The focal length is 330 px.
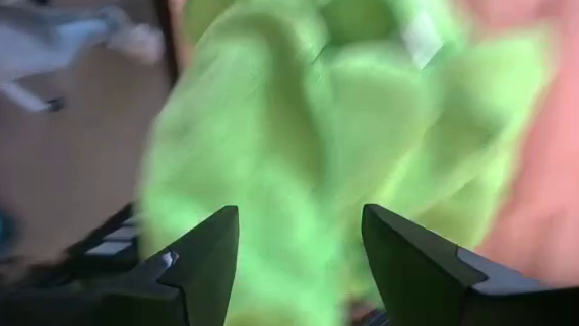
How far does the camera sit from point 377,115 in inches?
6.44

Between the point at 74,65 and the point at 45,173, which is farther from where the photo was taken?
the point at 45,173

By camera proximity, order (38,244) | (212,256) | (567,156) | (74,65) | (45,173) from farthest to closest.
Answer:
(38,244) → (45,173) → (74,65) → (567,156) → (212,256)

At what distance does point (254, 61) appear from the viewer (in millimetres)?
163

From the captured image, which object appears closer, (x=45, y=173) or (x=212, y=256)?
(x=212, y=256)

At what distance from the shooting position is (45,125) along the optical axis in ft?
4.455

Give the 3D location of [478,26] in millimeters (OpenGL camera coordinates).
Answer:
(158, 114, -282)

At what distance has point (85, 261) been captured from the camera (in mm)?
449

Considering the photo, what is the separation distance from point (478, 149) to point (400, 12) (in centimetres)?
8.7

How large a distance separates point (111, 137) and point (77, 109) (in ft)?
0.570

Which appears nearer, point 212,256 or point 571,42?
point 212,256

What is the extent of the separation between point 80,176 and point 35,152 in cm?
23.2

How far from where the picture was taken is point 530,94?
0.657 ft

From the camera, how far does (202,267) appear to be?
2.53 inches

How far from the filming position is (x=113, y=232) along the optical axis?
500mm

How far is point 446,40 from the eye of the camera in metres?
0.185

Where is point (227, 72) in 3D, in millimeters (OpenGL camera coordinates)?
(-31, 45, -163)

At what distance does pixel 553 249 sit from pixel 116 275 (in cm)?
51.5

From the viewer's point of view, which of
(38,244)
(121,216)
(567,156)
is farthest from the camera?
(38,244)

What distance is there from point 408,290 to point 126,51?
127.8 cm

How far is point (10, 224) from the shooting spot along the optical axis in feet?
5.099

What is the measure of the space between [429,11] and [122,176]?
1.440 metres

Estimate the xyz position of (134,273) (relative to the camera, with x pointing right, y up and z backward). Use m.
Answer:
(-0.029, -0.021, -0.061)
